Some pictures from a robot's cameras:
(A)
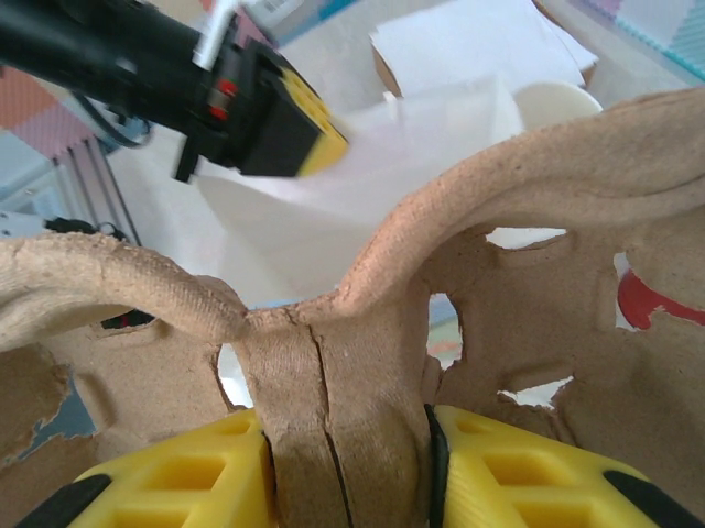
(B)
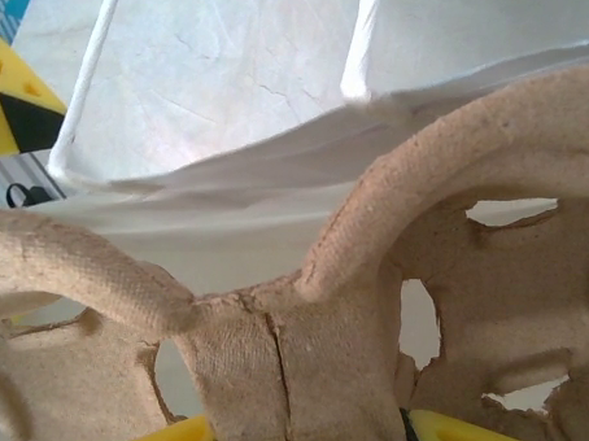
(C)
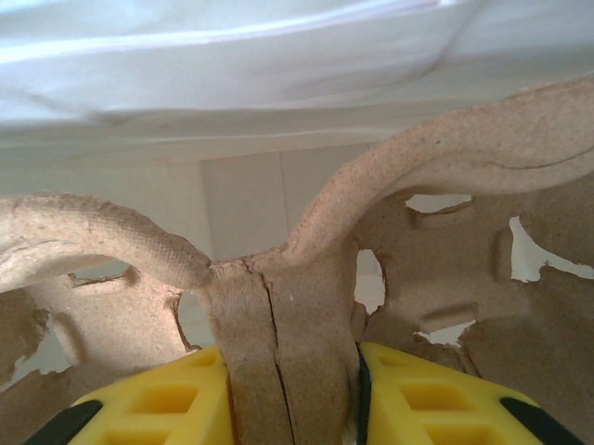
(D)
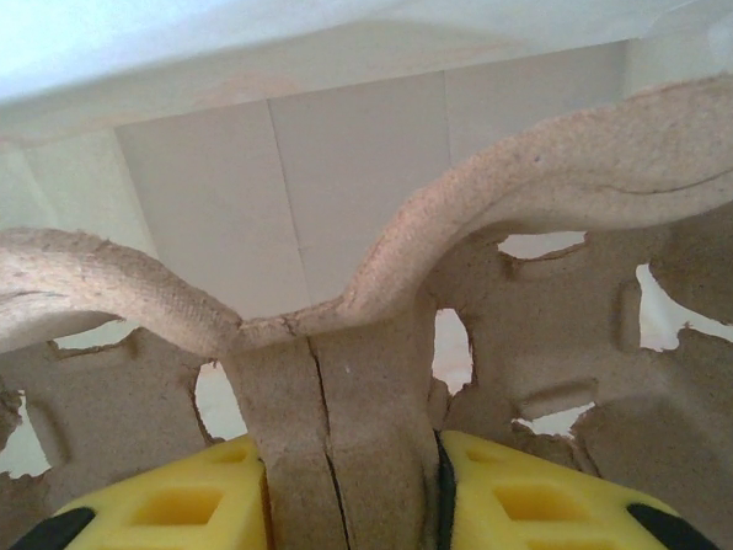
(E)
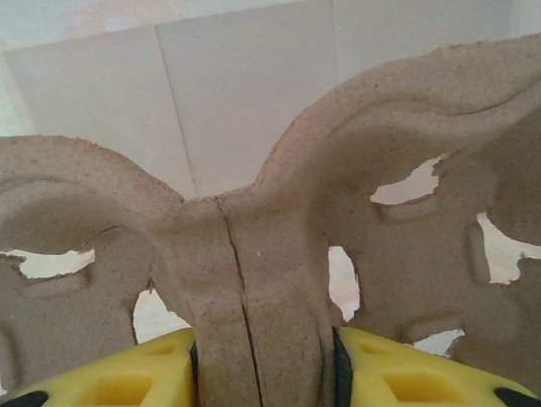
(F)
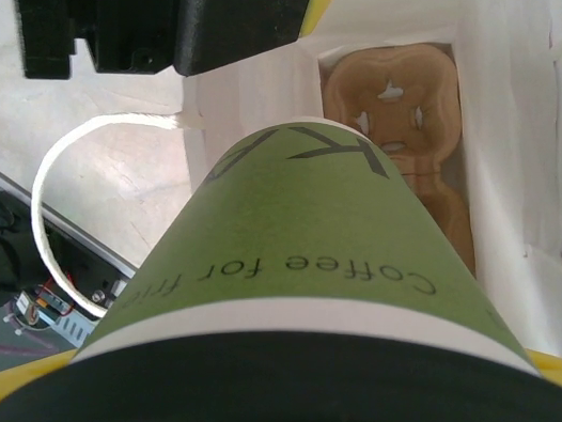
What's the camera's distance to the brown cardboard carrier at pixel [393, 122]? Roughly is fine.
37 centimetres

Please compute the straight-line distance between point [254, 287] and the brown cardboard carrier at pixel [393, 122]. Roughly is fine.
34 centimetres

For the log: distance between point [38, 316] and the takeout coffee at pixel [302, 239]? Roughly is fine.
55 centimetres

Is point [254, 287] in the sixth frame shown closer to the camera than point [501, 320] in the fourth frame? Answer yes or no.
yes

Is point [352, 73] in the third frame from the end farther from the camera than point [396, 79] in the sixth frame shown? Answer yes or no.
no

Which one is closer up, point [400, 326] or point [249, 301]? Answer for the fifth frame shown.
point [249, 301]

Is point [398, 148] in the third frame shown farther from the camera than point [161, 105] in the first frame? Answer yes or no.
no

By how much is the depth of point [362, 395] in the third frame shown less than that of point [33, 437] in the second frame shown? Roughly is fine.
4 centimetres

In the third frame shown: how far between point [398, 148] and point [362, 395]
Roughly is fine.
5 centimetres

